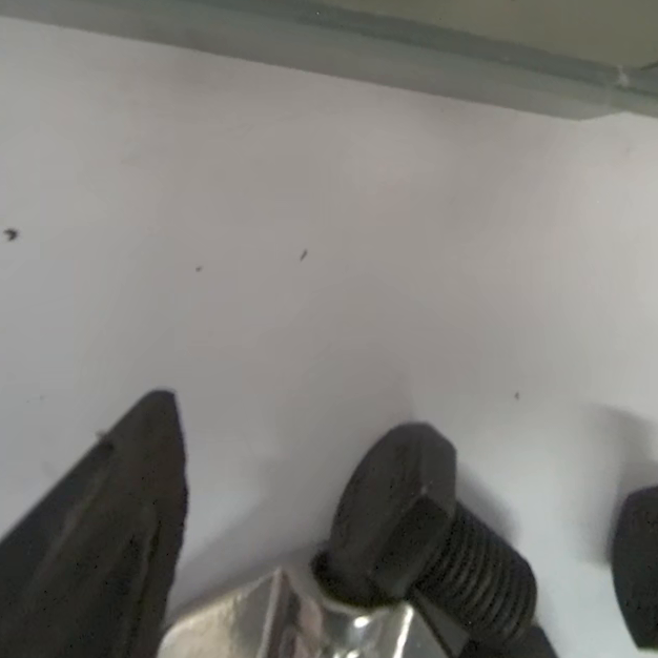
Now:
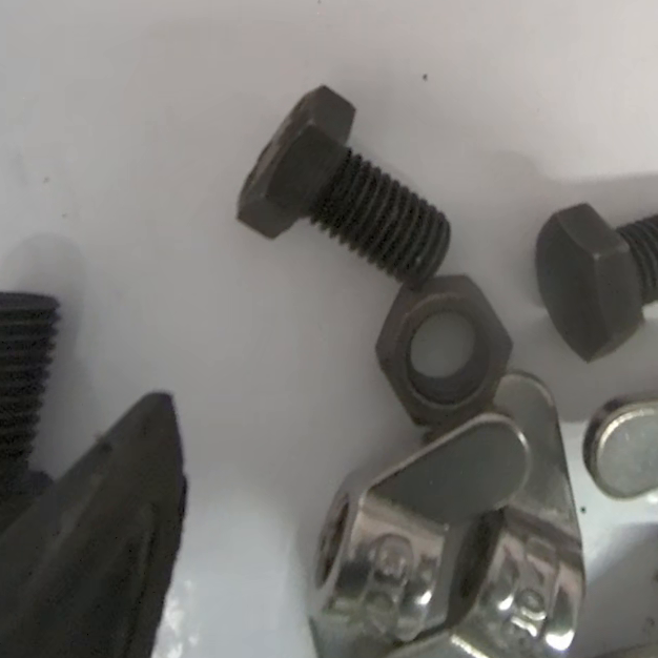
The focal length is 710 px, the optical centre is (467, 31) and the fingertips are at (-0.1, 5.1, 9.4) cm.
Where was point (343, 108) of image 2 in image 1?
[446, 454]
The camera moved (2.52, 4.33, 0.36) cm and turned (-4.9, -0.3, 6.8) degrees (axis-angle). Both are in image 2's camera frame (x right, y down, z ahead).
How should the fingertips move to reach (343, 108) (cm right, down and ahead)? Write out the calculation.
Match in image 1: (446, 454)
Lens distortion: small
Corrected for the turn = (446, 454) rotated by (4.9, 0.3, -6.8) degrees = (495, 375)
Parallax in y = 375 - 108 = 267 px
Pixels from centre = 375 - 31 = 344 px
Depth = (focal length * move down - pixels from centre * move ahead) / parallax = (710 * 4.33 - 344 * 0.36) / 267 = (3074.3 - 123.84) / 267 = 2950.46 / 267 = 11.1 cm
Right of the camera = (x - centre x) * depth / focal length = (343 - 467) * 11.1 / 710 = -1.9 cm
Down from the camera = (y - centre y) * depth / focal length = (108 - 31) * 11.1 / 710 = 1.2 cm
Offset = (right, down, depth) - fingertips = (-1.9, 1.2, 11.1) - (-0.1, 5.1, 9.4) = (-1.8, -3.9, 1.7) cm
If I closed now, would that point be between the fingertips? no
